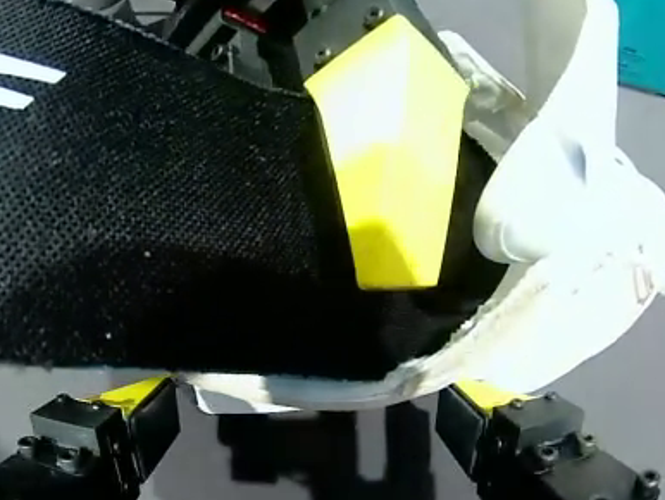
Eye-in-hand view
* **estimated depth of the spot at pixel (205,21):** 9 centimeters
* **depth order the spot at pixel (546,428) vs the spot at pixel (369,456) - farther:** the spot at pixel (369,456)
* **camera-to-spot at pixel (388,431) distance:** 16 centimeters
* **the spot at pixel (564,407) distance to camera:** 7 centimeters
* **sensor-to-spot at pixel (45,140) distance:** 3 centimeters
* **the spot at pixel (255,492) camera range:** 15 centimeters
